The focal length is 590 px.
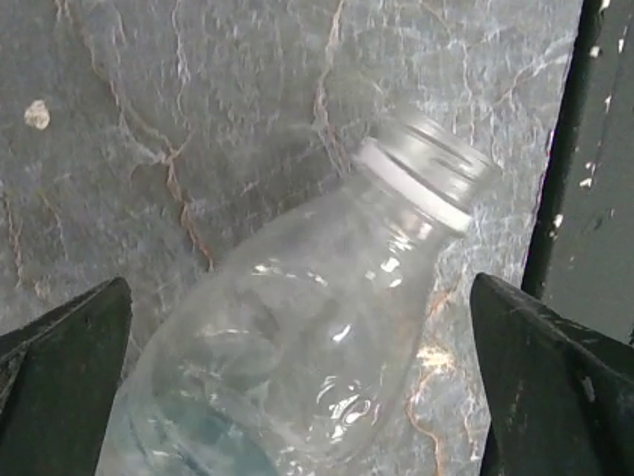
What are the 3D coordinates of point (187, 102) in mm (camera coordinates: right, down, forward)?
(-35, -37, 160)

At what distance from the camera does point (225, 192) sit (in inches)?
6.77

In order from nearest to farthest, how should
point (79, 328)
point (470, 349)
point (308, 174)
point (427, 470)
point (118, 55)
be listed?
point (79, 328)
point (118, 55)
point (308, 174)
point (470, 349)
point (427, 470)

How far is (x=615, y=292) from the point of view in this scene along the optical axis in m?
0.208

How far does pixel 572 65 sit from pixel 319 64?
0.250 ft

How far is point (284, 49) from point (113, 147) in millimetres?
54

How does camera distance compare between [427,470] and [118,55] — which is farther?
[427,470]

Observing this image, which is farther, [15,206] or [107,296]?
[15,206]

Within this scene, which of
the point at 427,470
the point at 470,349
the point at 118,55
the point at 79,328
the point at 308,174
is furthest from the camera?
the point at 427,470

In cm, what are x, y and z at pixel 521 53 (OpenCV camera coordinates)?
(5.9, -5.3, 16.9)

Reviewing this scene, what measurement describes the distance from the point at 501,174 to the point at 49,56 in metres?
0.134

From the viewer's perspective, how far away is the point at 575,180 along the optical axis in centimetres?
18.8

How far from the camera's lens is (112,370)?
135mm

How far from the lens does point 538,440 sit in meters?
0.110

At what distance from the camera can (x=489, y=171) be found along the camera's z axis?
182 millimetres

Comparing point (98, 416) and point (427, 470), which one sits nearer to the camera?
point (98, 416)

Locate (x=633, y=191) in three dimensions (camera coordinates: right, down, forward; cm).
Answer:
(10.3, -1.5, 19.2)

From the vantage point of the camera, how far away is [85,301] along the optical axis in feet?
0.411

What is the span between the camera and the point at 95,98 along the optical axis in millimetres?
156

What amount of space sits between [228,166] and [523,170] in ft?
0.298

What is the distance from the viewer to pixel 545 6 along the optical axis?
0.165 metres

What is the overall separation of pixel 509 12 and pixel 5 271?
0.162m

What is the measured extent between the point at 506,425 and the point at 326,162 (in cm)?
8.6
